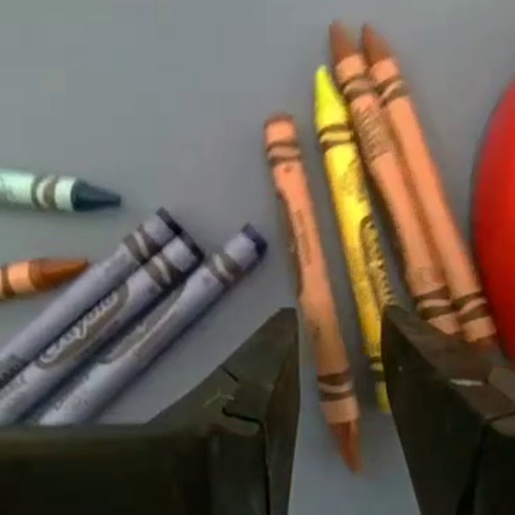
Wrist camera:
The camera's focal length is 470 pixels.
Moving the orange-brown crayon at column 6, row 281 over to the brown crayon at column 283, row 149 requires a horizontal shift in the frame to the right.
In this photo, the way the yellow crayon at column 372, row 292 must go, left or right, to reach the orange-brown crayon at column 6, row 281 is left.
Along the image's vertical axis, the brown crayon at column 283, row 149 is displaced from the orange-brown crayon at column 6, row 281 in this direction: up.
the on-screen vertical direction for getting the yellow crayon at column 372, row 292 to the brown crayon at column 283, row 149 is up
